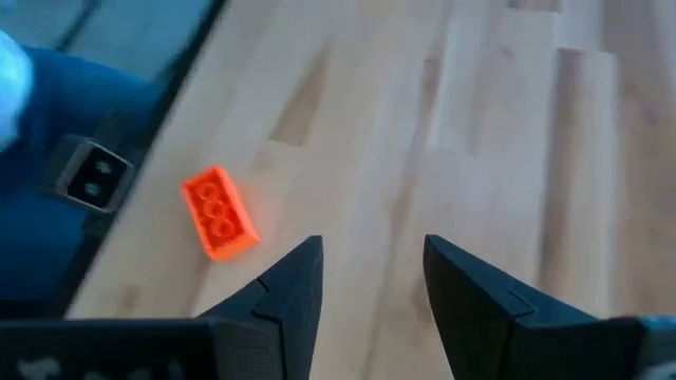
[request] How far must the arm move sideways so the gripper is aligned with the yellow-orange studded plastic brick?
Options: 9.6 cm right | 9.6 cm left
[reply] 9.6 cm left
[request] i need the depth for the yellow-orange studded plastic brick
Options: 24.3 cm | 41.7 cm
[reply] 24.3 cm
